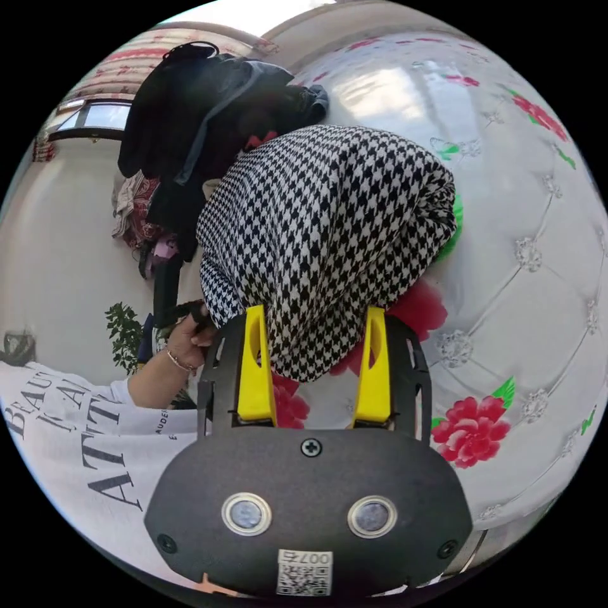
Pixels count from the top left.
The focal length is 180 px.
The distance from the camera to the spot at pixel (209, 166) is 36.5 centimetres.
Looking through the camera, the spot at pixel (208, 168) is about 37.2 centimetres away.
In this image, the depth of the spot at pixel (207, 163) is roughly 35.6 centimetres.
